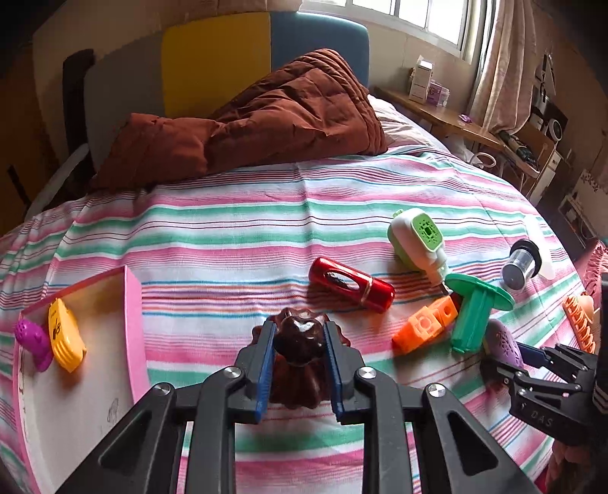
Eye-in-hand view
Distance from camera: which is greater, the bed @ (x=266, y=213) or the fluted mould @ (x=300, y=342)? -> the bed
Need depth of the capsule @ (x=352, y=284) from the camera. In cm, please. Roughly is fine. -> 18 cm
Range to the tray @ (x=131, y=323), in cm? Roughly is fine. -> 13 cm
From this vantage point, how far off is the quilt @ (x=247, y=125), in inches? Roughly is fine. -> 11 in
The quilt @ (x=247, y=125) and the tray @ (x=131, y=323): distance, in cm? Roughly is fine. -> 27 cm
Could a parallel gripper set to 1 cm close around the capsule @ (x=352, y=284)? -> no
